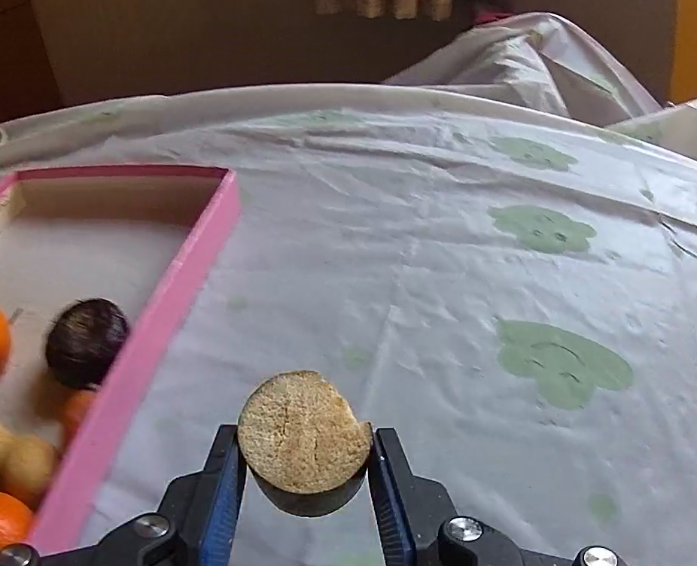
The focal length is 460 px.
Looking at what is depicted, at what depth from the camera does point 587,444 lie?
0.528 feet

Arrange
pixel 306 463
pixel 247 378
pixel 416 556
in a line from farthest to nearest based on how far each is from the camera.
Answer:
pixel 247 378
pixel 306 463
pixel 416 556

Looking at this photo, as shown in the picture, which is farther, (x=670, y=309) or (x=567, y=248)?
(x=567, y=248)

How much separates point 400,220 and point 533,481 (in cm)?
16.2

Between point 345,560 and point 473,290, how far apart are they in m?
0.141

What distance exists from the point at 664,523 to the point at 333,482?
0.459 ft

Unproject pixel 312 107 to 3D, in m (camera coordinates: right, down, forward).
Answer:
(-0.028, -0.149, 0.371)

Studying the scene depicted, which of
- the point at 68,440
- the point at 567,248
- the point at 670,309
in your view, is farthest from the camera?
the point at 567,248

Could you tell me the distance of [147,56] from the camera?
4.102 feet

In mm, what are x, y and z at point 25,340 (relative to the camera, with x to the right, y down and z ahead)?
(-165, 27, 195)

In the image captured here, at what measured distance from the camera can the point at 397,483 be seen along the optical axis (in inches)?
3.64

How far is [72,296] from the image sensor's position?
0.219 m

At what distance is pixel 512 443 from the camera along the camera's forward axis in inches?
6.45

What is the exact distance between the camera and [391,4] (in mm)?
858

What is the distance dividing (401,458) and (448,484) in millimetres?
63

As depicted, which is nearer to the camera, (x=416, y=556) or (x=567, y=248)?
(x=416, y=556)

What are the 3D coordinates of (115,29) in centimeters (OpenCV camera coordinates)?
(-72.1, -83.9, 119.5)

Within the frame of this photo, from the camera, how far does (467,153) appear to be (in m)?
0.317

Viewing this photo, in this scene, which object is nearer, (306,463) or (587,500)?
(306,463)

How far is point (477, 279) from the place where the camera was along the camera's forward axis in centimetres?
23.0

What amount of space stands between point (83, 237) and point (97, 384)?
0.129 m

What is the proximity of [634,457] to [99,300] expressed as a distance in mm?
241

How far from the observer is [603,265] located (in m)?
0.237
